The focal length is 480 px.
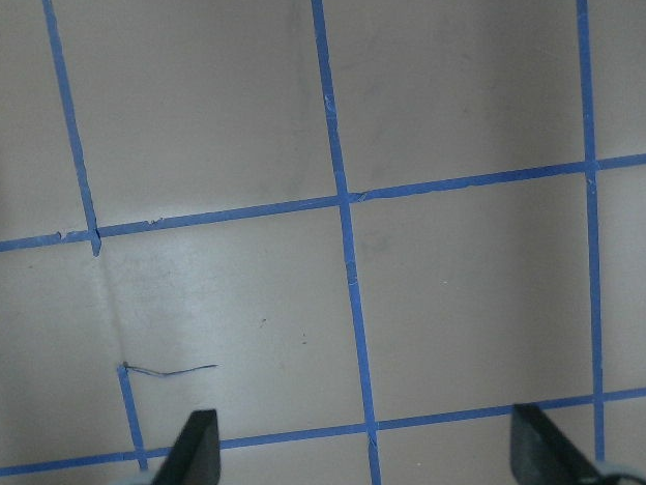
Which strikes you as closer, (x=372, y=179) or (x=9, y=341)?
(x=372, y=179)

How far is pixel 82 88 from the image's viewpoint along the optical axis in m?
0.451

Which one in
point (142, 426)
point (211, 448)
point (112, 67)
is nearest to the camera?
point (211, 448)

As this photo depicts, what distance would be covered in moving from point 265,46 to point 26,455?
49.3 centimetres

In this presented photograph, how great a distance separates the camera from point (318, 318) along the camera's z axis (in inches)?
19.14

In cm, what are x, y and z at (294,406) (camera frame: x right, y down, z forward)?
(-3.0, 17.1, 50.2)

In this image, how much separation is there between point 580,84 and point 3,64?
1.763 ft

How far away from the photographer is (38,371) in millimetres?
499

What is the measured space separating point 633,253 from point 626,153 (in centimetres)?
9.8

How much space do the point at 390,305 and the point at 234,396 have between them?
18.8 centimetres

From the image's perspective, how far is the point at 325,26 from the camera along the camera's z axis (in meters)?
0.440

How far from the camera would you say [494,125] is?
17.84 inches

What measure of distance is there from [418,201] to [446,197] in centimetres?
2.7

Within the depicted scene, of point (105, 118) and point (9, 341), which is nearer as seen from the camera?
point (105, 118)

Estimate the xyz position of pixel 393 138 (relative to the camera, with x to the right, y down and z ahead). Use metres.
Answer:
(0.067, -0.099, 0.456)

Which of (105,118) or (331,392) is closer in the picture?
(105,118)

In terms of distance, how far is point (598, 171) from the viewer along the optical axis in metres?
0.459

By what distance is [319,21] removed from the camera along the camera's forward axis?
17.30 inches

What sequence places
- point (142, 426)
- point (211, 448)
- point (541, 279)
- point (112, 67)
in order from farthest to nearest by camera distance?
point (142, 426), point (541, 279), point (112, 67), point (211, 448)

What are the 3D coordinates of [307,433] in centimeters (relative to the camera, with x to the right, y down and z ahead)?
(-1.6, 20.2, 50.8)

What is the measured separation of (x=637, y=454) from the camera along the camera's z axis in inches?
19.95

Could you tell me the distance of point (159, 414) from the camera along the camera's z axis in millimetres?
505

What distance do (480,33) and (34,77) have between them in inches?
16.35
